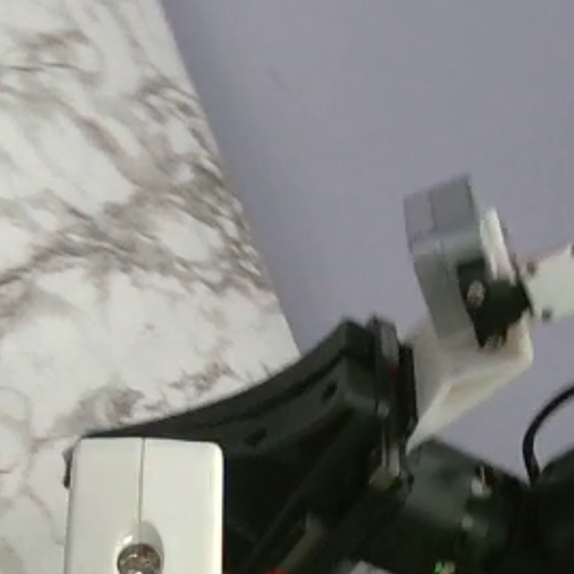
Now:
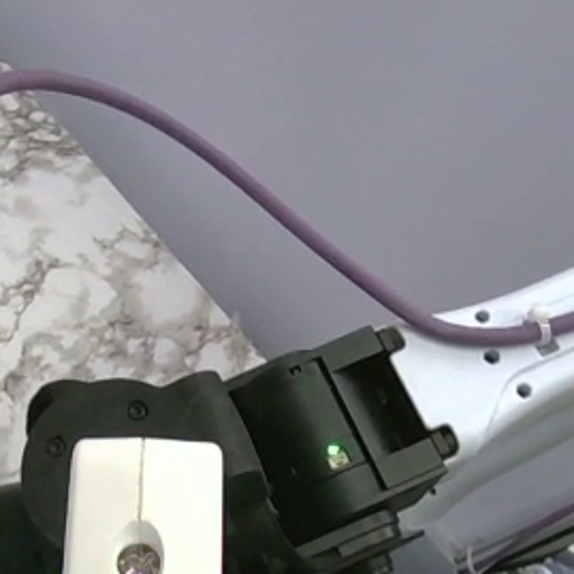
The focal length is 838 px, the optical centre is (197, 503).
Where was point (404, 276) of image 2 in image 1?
hidden
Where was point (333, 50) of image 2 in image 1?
hidden
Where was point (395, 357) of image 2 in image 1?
moved
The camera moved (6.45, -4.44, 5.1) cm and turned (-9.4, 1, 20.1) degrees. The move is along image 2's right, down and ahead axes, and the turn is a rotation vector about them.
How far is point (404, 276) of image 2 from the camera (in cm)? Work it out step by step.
In image 1: hidden, so can't triangulate
Depth ~ 77.9 cm
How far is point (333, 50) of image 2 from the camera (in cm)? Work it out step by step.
In image 1: hidden, so can't triangulate
Depth ~ 68.8 cm
